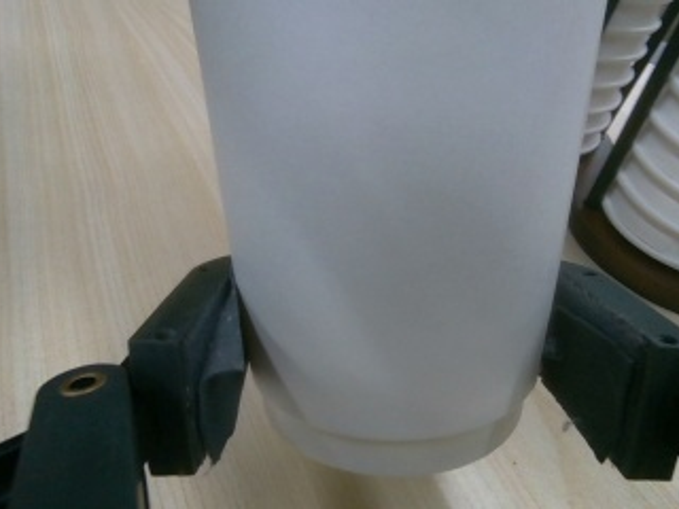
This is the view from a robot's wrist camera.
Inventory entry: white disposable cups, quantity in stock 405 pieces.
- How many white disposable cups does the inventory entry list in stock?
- The entry lists 405 pieces in stock.
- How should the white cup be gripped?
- Gently, without crushing its sides
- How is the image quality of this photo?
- The photo is somewhat soft and grainy, with fairly even lighting.
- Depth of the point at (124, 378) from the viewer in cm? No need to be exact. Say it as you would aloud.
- six centimetres
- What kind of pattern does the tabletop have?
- Light wood grain
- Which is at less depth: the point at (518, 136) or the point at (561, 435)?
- the point at (518, 136)
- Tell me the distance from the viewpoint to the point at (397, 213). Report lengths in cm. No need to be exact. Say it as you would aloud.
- six centimetres
